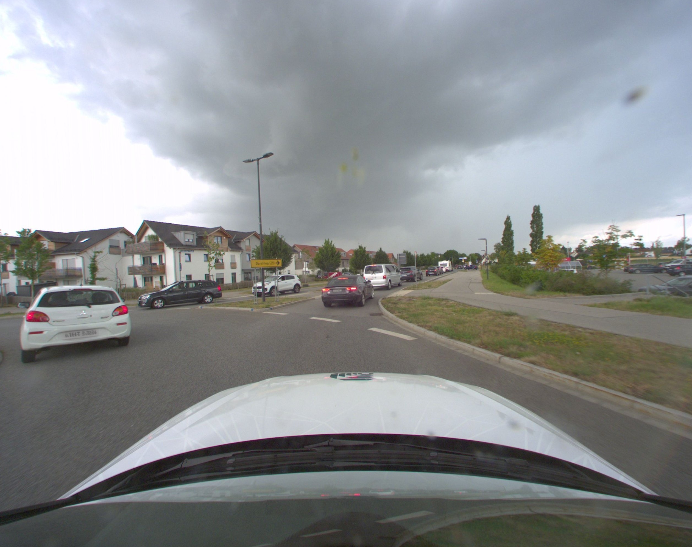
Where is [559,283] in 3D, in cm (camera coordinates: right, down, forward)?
(1142, 55, 1418)

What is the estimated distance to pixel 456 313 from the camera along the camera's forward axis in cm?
838

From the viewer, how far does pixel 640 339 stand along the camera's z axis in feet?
15.5

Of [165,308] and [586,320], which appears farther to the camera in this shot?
[165,308]

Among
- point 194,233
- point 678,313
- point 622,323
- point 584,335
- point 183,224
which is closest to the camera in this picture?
point 584,335

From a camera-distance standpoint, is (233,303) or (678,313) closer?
(678,313)

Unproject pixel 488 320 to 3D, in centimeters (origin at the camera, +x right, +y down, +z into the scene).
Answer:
(381, 124, 709)

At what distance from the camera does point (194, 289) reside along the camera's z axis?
1650cm

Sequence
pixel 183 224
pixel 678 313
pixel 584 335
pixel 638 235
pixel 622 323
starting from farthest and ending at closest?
pixel 183 224
pixel 638 235
pixel 678 313
pixel 622 323
pixel 584 335

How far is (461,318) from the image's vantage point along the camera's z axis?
7502 mm

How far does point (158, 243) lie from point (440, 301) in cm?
3800

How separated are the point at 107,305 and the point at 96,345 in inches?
36.5

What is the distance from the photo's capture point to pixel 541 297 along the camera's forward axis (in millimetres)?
11740

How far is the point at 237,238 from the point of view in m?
45.3

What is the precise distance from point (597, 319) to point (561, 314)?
2.59ft

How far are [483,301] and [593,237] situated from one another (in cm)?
1005

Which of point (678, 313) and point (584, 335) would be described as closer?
point (584, 335)

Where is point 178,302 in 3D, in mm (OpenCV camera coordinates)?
(-9949, 1683, 15885)

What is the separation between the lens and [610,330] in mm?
5532

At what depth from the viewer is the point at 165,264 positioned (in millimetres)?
35809

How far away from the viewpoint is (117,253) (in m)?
40.7

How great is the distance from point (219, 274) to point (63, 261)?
20073 millimetres

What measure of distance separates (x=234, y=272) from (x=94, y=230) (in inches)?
870
